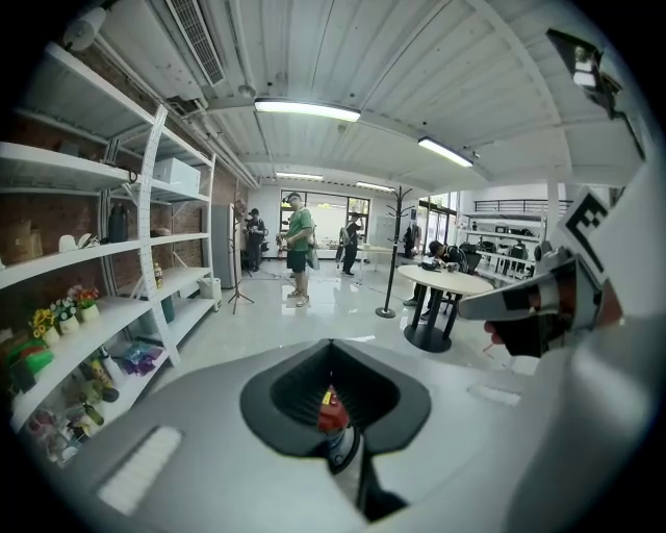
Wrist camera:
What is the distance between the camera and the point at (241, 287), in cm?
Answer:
Its depth is about 255.2 centimeters.
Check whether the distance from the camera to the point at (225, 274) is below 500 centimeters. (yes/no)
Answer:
Yes
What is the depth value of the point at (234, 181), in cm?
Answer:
About 339.1 centimeters.
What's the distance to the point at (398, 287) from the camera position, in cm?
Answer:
Estimated at 311.0 centimeters.
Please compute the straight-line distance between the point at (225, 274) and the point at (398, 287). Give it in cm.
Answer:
It comes to 324.2 centimeters.
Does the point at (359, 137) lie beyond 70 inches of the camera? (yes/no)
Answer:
Yes
